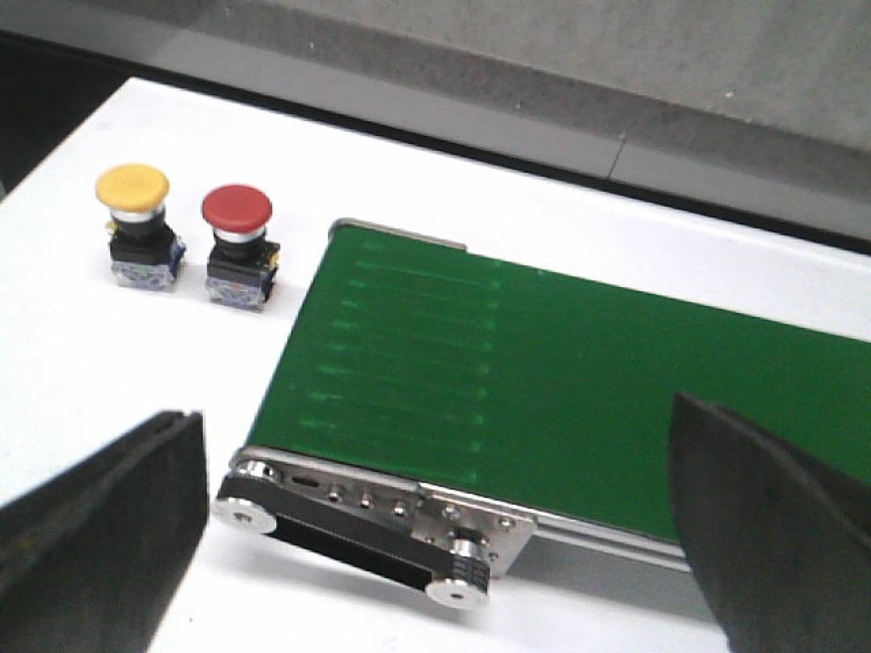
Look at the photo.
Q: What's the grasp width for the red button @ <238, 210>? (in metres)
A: 0.04 metres
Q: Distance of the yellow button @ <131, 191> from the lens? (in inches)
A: 15 inches
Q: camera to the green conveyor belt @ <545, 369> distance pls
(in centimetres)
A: 34 centimetres
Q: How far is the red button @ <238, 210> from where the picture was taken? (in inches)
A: 15 inches
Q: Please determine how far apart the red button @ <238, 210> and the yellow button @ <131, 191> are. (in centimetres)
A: 6 centimetres
